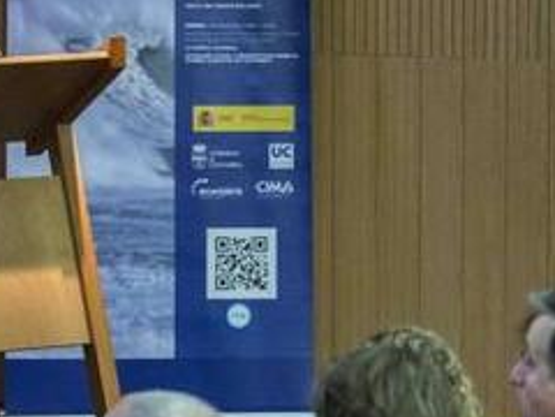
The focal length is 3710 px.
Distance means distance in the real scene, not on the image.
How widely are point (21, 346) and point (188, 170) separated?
2576mm

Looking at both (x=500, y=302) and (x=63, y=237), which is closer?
(x=63, y=237)

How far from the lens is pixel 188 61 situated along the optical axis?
34.4 feet

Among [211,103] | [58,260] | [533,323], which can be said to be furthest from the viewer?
[211,103]

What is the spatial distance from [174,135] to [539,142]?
1.19m

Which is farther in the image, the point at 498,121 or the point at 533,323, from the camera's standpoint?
the point at 498,121

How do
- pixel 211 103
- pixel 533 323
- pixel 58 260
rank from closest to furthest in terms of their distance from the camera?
1. pixel 533 323
2. pixel 58 260
3. pixel 211 103

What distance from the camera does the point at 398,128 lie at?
36.3 feet

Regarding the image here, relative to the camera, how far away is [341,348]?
11.1 m

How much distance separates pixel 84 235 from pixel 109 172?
234 cm

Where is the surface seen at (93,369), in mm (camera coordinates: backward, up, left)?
(-8214, -356, 407)

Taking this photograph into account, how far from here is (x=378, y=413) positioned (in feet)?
16.4

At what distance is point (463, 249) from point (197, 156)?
99 cm

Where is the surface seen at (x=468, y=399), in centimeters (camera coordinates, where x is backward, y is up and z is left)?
(-537, -28, -28)

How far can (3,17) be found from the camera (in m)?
10.7

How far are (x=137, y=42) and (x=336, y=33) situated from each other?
77 cm

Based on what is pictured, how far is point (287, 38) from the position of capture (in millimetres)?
10510

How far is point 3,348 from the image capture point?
26.1 feet

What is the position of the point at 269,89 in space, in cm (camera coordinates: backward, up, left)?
(-1051, 34, 2)

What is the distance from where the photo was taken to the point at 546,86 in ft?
36.1

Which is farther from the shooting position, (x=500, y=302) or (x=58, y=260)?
(x=500, y=302)

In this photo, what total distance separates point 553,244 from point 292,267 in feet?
2.97

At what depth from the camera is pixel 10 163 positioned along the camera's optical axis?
1052 centimetres
